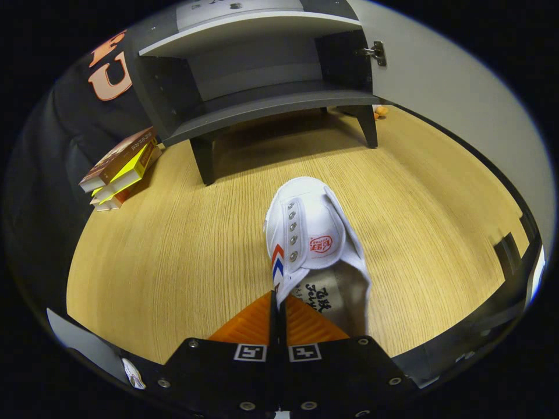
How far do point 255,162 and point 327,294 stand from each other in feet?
0.989

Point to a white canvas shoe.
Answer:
(312, 238)

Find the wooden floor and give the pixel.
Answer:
(163, 256)

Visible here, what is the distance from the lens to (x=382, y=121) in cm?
42.2

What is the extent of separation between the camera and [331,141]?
0.372 metres

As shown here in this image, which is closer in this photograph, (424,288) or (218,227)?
(424,288)

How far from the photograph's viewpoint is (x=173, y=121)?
25.5 cm

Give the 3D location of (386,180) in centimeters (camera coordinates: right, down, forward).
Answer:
(17.3, -5.6, 27.1)

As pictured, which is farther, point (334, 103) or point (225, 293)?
point (334, 103)

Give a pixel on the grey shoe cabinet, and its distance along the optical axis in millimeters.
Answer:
(262, 75), 444 millimeters

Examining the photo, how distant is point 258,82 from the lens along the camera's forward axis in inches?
18.15

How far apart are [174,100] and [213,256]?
0.321 metres

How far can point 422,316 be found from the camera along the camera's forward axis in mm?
129

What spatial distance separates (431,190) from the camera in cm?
24.0

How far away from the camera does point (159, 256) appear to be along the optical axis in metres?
0.250

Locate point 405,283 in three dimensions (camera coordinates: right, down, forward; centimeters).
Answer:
(14.1, 9.2, 16.3)

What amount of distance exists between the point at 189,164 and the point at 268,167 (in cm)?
22.1

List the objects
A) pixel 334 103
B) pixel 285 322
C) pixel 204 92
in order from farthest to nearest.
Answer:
1. pixel 204 92
2. pixel 334 103
3. pixel 285 322

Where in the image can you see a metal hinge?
[376, 53]

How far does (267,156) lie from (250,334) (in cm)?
35.2

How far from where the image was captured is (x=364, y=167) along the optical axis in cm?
30.1

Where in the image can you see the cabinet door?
(449, 99)
